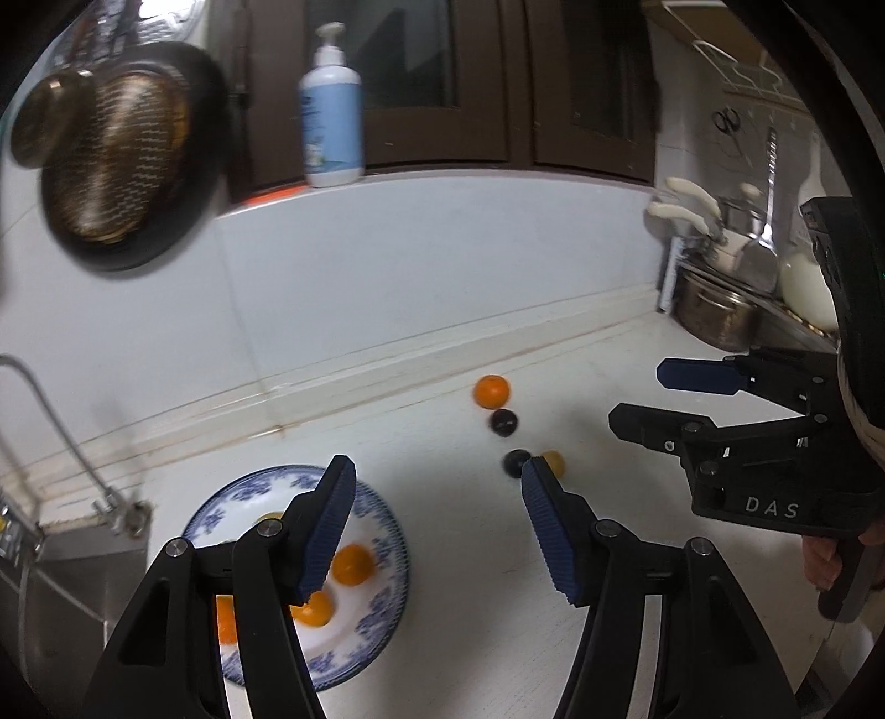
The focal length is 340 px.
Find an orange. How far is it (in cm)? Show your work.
Location: (493, 390)
Edges: (473, 392), (509, 392)
Span in the image = 509 − 473 = 36 px
True span ≈ 4.1 cm
Distance = focal length × true span ÷ span in the image = 340 × 4.1 ÷ 36 = 38.7 cm
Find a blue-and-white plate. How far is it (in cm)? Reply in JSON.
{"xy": [342, 647], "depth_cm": 17.1}
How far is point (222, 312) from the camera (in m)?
0.291
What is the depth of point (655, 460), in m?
0.303
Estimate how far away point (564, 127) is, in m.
0.398
